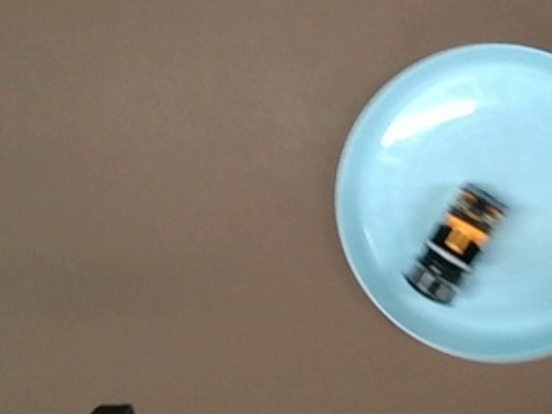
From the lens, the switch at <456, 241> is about 0.404 metres away.
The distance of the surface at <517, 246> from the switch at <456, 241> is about 0.046 metres.
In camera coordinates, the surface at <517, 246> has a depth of 0.422 metres.
